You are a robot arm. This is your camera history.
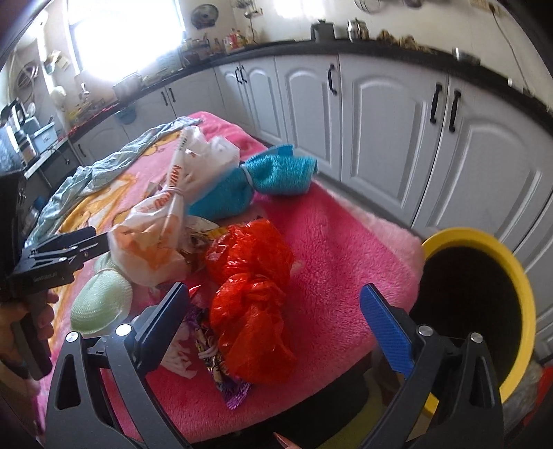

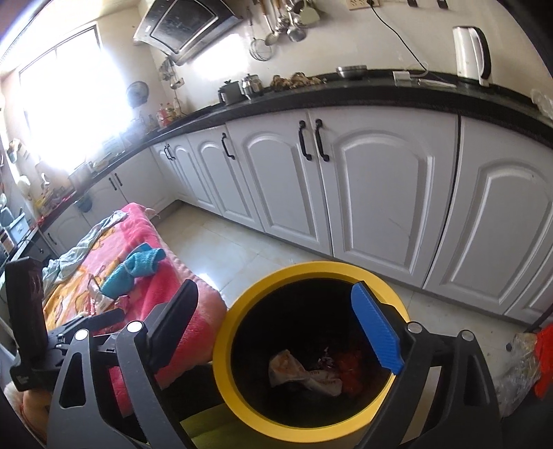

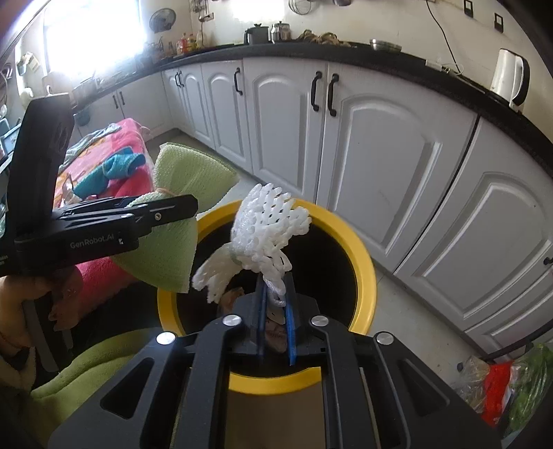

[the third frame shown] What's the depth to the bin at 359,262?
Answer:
Estimated at 9.9 inches.
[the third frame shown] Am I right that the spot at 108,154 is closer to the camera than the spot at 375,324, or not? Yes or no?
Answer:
Yes
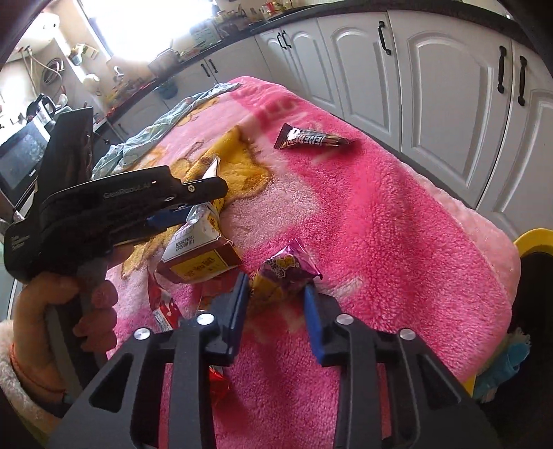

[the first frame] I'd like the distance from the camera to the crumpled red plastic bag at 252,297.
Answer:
4.5 inches from the camera.
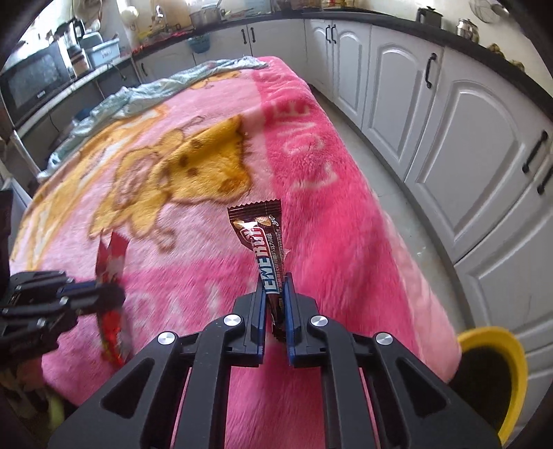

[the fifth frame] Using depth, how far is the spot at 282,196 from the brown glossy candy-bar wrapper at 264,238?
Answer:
They're about 2.6 inches apart.
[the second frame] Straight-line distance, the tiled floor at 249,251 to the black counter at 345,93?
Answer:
Just about 37.7 inches.
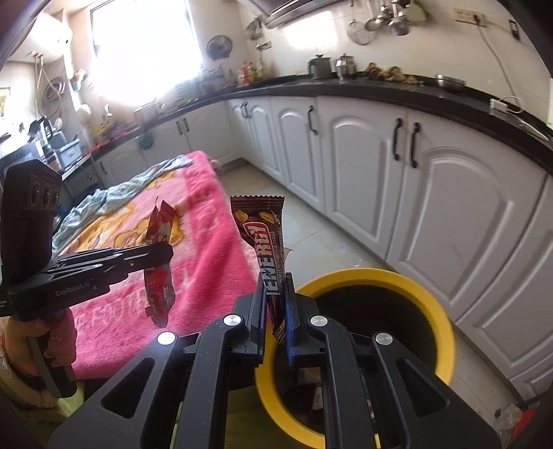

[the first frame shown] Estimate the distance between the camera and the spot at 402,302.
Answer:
Roughly 5.8 inches.
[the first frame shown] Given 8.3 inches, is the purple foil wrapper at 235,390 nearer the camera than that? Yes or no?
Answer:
Yes
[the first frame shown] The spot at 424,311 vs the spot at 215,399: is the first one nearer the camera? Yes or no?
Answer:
No
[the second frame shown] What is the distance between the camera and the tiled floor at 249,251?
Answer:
46.6 inches or so.
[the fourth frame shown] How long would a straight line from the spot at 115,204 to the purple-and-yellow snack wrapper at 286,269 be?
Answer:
~3.8 inches
